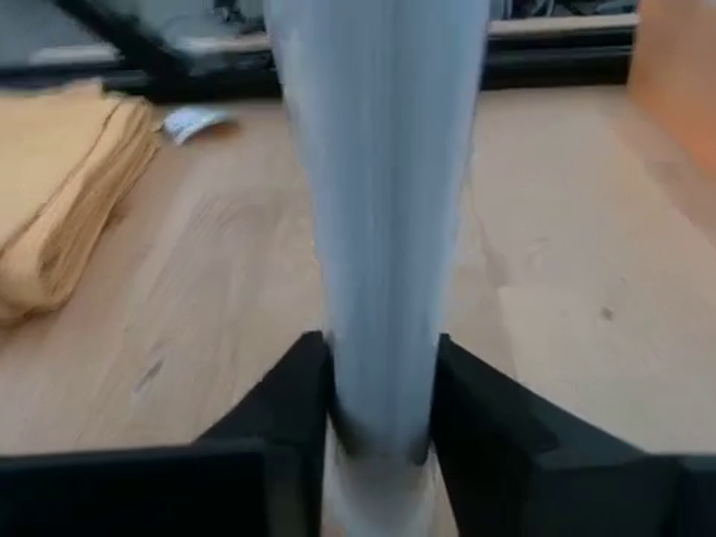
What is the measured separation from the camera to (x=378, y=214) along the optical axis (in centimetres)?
6.3

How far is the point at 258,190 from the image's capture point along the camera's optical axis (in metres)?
0.257

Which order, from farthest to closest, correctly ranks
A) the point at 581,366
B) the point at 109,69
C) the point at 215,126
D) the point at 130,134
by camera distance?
the point at 109,69, the point at 215,126, the point at 130,134, the point at 581,366

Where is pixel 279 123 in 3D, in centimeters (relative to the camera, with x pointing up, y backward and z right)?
(9.7, -32.2, -5.3)

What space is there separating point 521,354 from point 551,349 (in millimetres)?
10

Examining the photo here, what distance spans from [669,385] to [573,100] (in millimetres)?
225

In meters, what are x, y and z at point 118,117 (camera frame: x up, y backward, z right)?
(0.086, -0.269, -0.136)

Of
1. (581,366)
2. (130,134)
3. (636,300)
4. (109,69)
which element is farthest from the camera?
(109,69)

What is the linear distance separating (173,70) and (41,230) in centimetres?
20.7

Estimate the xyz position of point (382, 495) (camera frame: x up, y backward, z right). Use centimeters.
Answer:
(-4.6, -9.7, 0.5)

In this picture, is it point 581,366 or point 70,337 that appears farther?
point 70,337

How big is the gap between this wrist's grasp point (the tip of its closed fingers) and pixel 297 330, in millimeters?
75

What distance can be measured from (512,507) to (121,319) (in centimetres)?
16.9

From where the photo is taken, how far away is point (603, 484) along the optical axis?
0.152 feet

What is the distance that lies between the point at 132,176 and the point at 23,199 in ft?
0.218

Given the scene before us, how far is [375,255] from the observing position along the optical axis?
0.219 feet

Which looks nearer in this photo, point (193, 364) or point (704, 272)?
point (193, 364)

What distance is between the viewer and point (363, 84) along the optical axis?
2.16 inches

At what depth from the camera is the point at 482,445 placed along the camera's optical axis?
0.072 metres

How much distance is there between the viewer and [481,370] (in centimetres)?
8.5

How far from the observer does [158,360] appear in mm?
170

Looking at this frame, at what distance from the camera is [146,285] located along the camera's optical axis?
0.665 ft

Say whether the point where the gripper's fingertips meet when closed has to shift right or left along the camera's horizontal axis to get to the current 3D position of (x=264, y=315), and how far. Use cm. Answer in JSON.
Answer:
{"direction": "left", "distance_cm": 4.2}

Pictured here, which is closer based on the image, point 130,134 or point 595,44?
point 130,134

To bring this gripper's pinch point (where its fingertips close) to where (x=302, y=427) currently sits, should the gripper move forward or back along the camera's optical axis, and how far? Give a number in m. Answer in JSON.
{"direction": "back", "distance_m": 0.046}

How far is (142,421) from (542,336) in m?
0.136

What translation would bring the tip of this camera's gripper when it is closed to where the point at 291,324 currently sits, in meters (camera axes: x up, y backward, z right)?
(-0.002, -0.071, -0.031)
